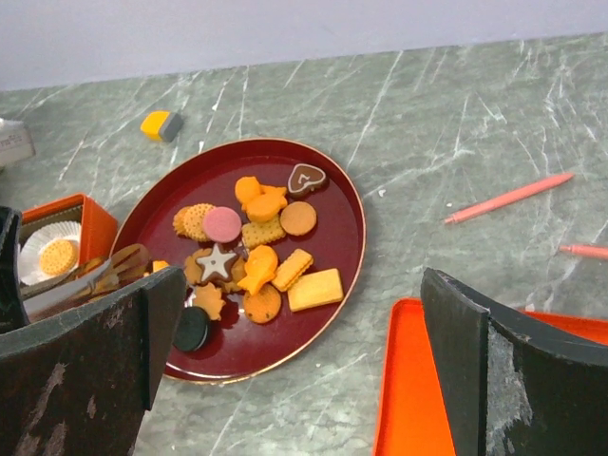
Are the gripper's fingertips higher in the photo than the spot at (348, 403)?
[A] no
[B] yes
[B]
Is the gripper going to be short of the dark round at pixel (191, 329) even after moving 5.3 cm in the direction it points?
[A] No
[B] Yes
[B]
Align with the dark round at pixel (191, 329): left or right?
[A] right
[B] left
[B]
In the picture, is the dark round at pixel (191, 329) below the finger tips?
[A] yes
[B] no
[A]
